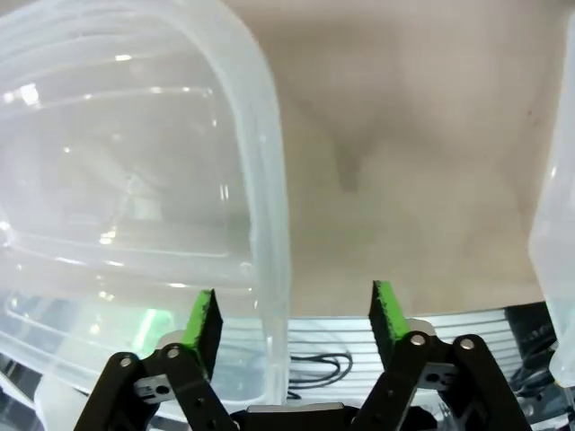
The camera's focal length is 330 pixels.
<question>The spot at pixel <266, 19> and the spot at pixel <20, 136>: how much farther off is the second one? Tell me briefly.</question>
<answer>Approximately 0.046 meters.</answer>
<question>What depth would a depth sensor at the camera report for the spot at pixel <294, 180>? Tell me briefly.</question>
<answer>The depth is 0.176 meters.</answer>
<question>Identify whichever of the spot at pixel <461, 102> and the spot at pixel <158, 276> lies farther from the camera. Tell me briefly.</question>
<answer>The more distant is the spot at pixel <158, 276>.</answer>
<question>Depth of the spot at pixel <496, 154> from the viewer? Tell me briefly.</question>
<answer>Looks like 0.152 meters.</answer>
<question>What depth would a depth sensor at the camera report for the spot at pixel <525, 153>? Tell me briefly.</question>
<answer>The camera is 0.148 meters from the spot at pixel <525, 153>.</answer>
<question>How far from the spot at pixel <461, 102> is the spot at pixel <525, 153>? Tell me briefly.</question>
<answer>Close to 0.053 meters.</answer>
